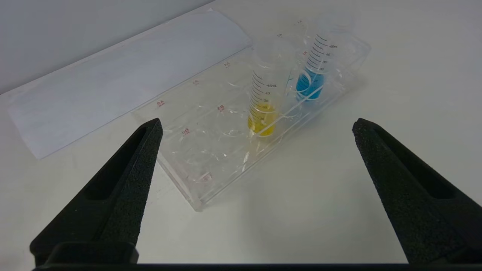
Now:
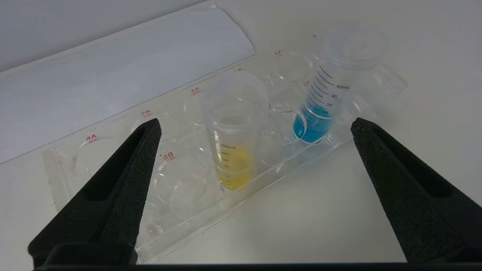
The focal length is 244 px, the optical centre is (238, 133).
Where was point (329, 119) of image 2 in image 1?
[324, 74]
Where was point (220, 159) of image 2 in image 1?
[261, 101]
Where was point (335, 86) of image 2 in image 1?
[328, 46]
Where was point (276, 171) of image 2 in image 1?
[286, 125]
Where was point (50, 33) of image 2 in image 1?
[82, 39]
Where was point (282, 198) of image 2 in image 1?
[295, 143]
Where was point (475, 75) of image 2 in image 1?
[416, 44]
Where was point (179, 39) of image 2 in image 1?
[188, 36]
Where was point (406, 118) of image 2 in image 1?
[373, 79]
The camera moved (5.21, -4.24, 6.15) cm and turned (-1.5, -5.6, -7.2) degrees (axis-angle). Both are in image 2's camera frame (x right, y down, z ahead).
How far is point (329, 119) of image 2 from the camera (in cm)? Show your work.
In image 1: (324, 74)
Lens distortion: small
Corrected for the turn = (324, 74) rotated by (1.5, 5.6, 7.2) degrees = (360, 78)
Parallax in y = 78 - 119 = -41 px
Pixels from centre = 78 - 133 = -55 px
Depth = (focal length · move down - pixels from centre · move ahead) / parallax = (244 · (-4.24) - (-55) · 6.15) / (-41) = (-1034.56 - (-338.25)) / (-41) = -696.31 / (-41) = 17.0 cm
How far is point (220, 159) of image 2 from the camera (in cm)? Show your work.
In image 1: (261, 101)
Lens distortion: small
Corrected for the turn = (261, 101) rotated by (1.5, 5.6, 7.2) degrees = (290, 99)
Parallax in x = 290 - 220 = 70 px
Pixels from centre = 290 - 238 = 52 px
Depth = (focal length · move right - pixels from centre · move ahead) / parallax = (244 · 5.21 - 52 · 6.15) / 70 = (1271.24 - 319.8) / 70 = 951.44 / 70 = 13.6 cm
